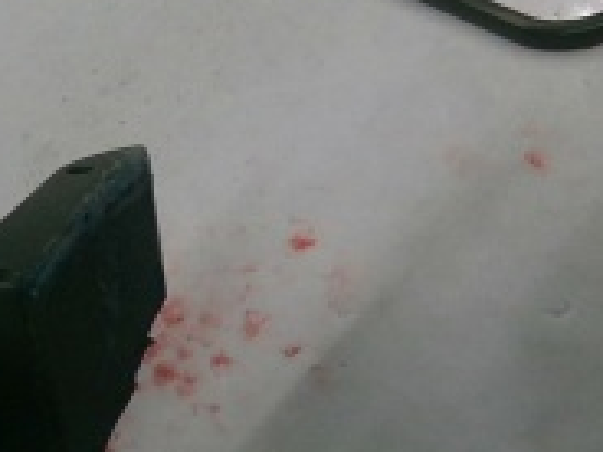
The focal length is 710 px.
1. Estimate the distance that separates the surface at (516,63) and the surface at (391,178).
3 cm
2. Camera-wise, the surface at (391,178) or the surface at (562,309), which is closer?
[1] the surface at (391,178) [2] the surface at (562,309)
2
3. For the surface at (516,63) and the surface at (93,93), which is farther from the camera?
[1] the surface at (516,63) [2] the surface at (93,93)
2
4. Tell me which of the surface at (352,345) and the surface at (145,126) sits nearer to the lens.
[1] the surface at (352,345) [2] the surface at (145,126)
1
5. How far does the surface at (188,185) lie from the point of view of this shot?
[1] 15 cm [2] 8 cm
1
